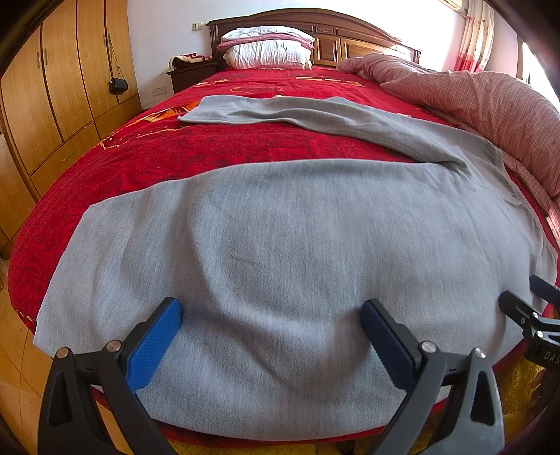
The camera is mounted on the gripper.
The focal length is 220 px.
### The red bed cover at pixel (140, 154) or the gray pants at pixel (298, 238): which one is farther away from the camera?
Ranking the red bed cover at pixel (140, 154) and the gray pants at pixel (298, 238) by depth, the farther comes out as the red bed cover.

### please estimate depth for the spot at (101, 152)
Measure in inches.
The camera is separated from the spot at (101, 152) by 9.9 inches.

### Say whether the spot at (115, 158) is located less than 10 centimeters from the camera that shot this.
no

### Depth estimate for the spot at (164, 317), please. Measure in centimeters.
Along the camera's viewing axis, the spot at (164, 317) is 8.1 centimeters out.

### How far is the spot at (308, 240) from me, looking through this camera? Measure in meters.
Measured from the camera, the spot at (308, 240) is 0.118 meters away.

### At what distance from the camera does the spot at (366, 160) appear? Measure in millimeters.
The z-distance from the camera to the spot at (366, 160) is 157 millimeters.

